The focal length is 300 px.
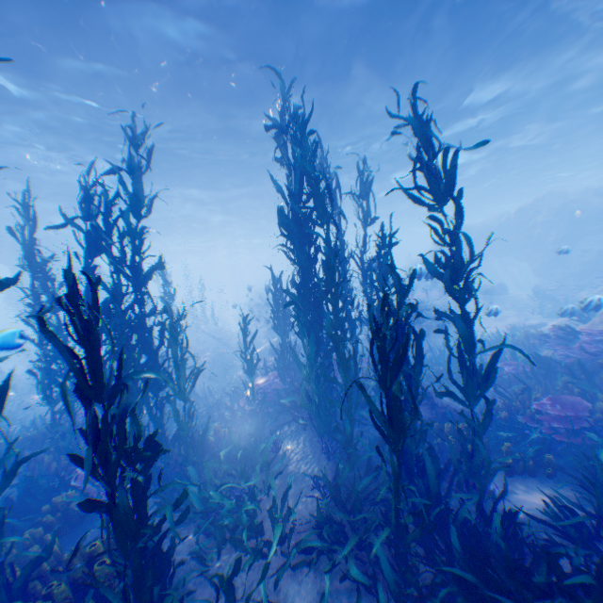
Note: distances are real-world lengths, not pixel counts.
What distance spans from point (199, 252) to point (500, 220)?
1696 inches

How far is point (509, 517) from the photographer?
431cm

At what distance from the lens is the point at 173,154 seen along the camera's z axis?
16.8 metres

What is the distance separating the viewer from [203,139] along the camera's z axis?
15750 millimetres

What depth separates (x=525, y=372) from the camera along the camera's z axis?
9.16 meters

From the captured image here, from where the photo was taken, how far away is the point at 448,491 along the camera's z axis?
17.3 feet

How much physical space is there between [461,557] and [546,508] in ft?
8.81

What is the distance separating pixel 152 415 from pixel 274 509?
3.43m

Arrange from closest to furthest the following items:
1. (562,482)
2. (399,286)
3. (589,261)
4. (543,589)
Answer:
(543,589) → (399,286) → (562,482) → (589,261)

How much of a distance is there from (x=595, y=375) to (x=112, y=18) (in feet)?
56.3

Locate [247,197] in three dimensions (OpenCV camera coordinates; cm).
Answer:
(-463, -890, 2577)

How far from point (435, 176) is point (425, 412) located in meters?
5.99

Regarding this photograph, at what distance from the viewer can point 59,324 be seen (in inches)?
310

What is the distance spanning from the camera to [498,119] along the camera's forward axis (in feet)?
57.4

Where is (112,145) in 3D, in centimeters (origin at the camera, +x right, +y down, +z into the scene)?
(-954, -787, 1523)

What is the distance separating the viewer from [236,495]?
205 inches

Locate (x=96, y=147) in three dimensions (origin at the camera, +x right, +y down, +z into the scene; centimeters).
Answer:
(-1034, -777, 1521)

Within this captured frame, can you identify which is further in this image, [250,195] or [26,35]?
[250,195]

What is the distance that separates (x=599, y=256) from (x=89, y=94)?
31.8m

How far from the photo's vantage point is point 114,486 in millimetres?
3344

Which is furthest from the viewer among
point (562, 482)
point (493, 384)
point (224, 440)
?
point (493, 384)

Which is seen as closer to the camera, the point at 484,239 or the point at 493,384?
the point at 493,384
